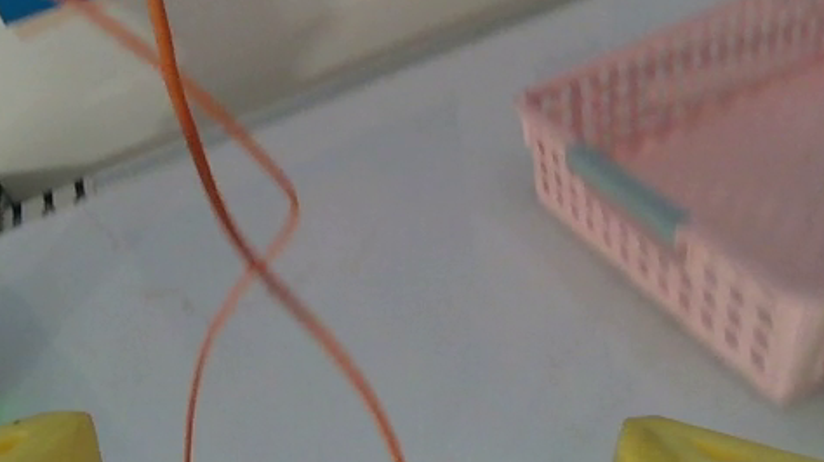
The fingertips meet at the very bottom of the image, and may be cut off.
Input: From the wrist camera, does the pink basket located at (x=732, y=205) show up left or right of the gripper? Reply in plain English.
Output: right
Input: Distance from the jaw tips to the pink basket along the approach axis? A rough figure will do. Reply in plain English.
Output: 0.30 metres along the approach axis.
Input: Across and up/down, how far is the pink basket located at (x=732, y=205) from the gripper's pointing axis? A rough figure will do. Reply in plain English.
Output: Shift 0.23 metres right and 0.11 metres down.
